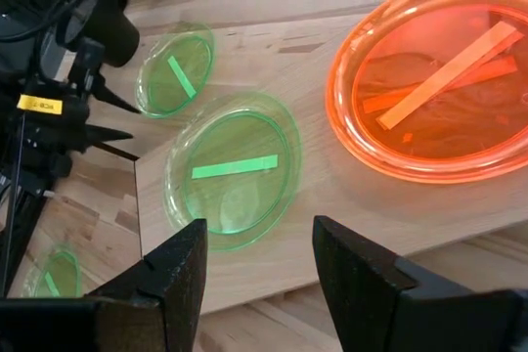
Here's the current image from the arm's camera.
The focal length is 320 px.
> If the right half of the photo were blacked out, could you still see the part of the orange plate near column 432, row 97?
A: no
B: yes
A: no
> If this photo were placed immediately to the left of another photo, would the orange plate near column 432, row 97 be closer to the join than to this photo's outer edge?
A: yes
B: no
A: yes
